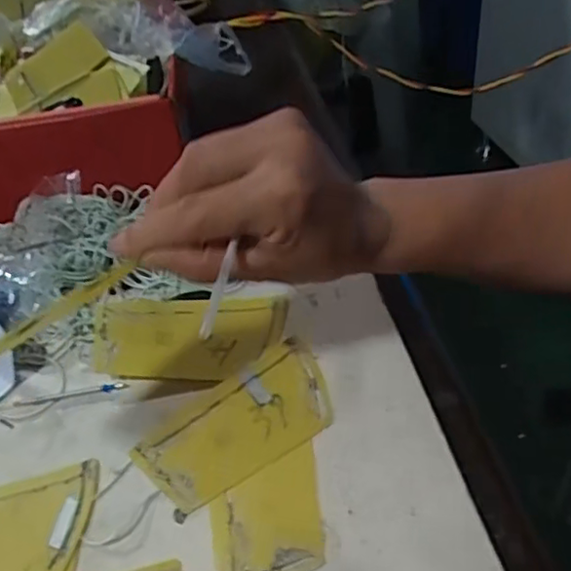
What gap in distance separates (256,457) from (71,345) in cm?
15.6

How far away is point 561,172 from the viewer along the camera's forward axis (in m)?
0.362

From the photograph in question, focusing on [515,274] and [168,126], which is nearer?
[515,274]

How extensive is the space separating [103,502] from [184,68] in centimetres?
35.1

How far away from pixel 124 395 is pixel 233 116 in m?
0.328

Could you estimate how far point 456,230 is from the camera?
35.0 cm

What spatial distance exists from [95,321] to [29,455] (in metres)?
0.096

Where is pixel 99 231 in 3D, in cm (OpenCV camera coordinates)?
(-14.4, -4.2, 49.0)

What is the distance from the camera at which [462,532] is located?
0.317 m

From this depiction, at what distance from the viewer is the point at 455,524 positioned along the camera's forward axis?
12.60 inches

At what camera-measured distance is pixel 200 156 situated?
0.292 metres

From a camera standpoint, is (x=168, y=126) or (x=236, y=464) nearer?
(x=236, y=464)

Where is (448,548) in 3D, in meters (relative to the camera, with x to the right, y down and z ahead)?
(0.082, 0.133, 0.313)

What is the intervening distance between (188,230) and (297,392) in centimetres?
14.4

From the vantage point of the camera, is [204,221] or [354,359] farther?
[354,359]

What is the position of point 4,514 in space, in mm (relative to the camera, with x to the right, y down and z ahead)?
(-157, 128, 354)

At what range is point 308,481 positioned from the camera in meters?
0.345

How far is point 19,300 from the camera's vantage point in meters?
0.425

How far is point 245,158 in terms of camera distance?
0.287m

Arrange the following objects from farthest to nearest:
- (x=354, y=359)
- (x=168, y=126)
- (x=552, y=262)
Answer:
(x=168, y=126) > (x=354, y=359) > (x=552, y=262)

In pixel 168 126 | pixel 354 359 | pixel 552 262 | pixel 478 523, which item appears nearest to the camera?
pixel 478 523

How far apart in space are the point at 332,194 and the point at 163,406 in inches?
7.07

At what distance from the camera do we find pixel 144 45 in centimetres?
53.3
